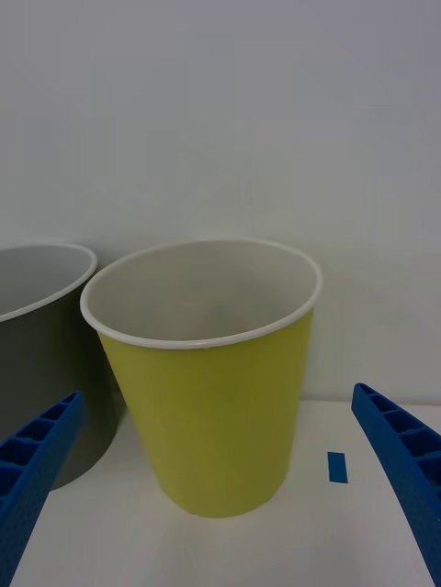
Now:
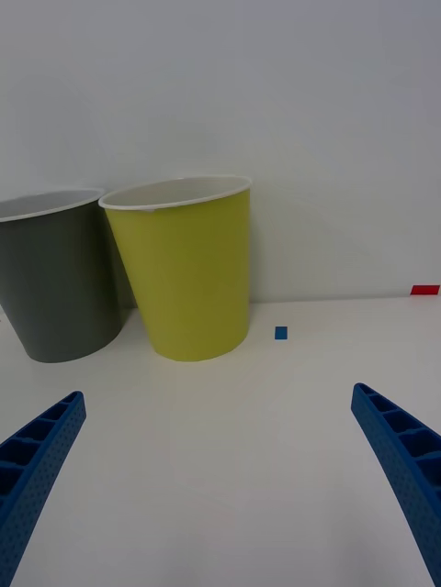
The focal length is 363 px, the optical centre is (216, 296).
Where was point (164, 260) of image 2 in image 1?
[182, 410]
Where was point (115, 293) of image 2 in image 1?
[110, 389]
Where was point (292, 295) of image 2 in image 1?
[346, 393]
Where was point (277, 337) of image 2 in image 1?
[331, 475]
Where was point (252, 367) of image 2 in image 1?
[302, 543]
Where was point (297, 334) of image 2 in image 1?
[361, 472]
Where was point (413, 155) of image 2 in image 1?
out of view
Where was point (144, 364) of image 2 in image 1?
[145, 513]
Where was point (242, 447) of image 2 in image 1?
out of view
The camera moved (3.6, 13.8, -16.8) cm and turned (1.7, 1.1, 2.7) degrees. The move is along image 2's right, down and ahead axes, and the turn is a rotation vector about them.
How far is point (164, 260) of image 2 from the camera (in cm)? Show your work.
Same point in image 1: (182, 410)
Lens distortion: small
With the camera's turn undone = (182, 410) rotated by (-1.7, -1.1, -2.7) degrees = (180, 424)
Shift in y = 424 - 260 = 164 px
Pixels from centre = 424 - 296 = 128 px
Depth = (focal length * move down - pixels from centre * move ahead) / shift = (363 * 13.8 - 128 * (-16.8)) / 164 = (5009.4 - (-2150.4)) / 164 = 7159.8 / 164 = 43.7 cm
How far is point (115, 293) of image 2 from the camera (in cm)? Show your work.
Same point in image 1: (110, 389)
Lens distortion: small
With the camera's turn undone = (110, 389) rotated by (-1.7, -1.1, -2.7) degrees = (106, 406)
Shift in y = 406 - 293 = 113 px
Pixels from centre = 406 - 296 = 110 px
Depth = (focal length * move down - pixels from centre * move ahead) / shift = (363 * 13.8 - 110 * (-16.8)) / 113 = (5009.4 - (-1848)) / 113 = 6857.4 / 113 = 60.7 cm
